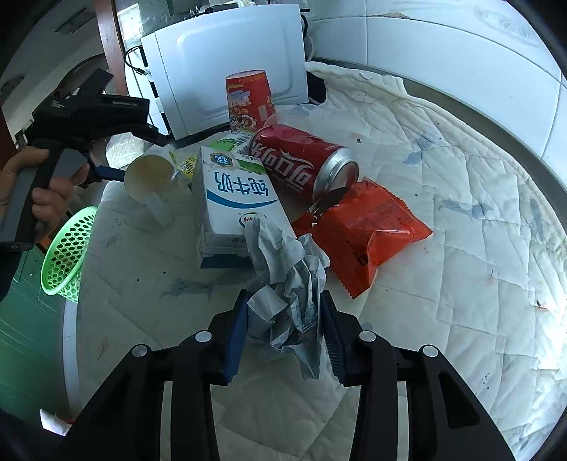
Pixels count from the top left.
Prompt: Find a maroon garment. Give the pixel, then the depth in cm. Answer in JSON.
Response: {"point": null, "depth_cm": null}

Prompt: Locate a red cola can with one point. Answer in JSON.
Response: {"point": [301, 163]}

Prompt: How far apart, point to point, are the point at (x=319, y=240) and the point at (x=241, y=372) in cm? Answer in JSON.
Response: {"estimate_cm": 11.1}

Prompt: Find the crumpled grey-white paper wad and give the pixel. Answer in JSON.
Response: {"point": [287, 269]}

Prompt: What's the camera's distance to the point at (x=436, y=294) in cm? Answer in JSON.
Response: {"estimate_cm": 14.6}

